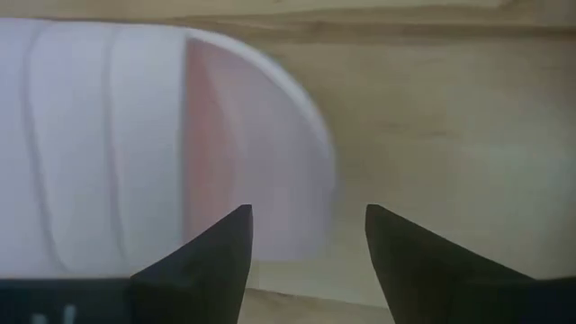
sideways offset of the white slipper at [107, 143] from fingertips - Left 7.0 cm.
